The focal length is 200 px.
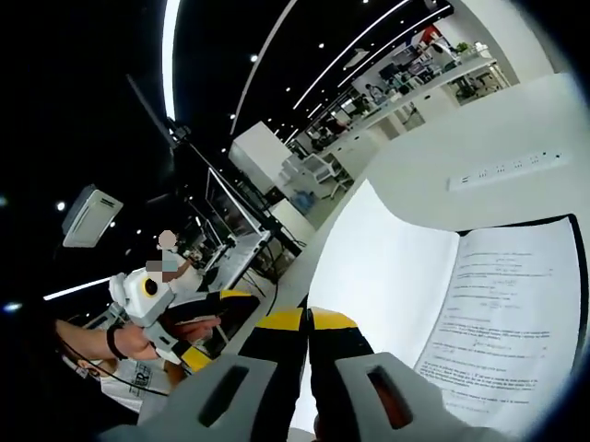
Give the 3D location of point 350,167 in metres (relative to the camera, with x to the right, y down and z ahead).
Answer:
(0.729, -0.884, 2.807)

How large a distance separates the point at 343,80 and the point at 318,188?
3.665m

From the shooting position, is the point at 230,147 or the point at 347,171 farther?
the point at 230,147

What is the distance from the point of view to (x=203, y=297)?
0.236 metres

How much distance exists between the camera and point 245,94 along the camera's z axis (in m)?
2.956

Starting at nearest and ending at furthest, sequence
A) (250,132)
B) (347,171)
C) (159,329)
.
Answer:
(159,329) < (347,171) < (250,132)

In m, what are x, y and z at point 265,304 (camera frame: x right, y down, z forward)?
(-0.105, 0.226, 0.516)

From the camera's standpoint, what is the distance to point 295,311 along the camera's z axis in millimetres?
104

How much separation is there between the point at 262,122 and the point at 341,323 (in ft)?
17.287

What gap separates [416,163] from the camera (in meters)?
0.488

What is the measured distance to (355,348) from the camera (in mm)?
68

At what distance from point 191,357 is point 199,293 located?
11.6 centimetres

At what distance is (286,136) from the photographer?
17.016ft

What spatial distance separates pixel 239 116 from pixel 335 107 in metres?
2.725

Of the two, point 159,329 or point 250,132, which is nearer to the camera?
point 159,329

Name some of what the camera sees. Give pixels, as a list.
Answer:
- printed page [502, 295]

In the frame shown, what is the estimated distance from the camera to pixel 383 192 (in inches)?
20.41

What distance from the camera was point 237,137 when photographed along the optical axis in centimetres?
422.0
